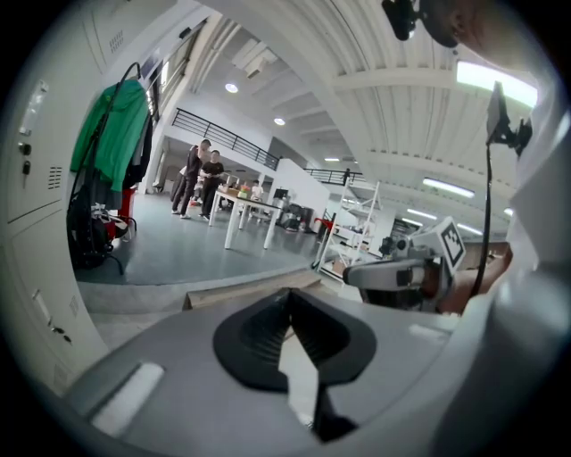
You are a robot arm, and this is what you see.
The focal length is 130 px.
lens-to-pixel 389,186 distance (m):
3.67
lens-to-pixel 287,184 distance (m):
7.08
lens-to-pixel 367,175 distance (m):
3.26
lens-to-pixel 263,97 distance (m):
4.90
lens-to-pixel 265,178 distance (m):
7.73
